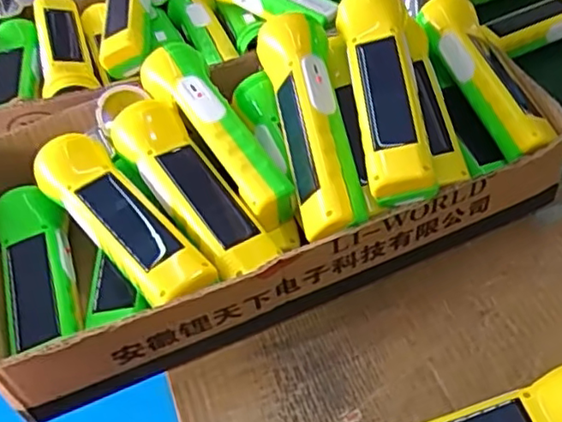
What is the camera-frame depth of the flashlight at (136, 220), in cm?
41.1
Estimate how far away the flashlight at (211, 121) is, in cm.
45.4
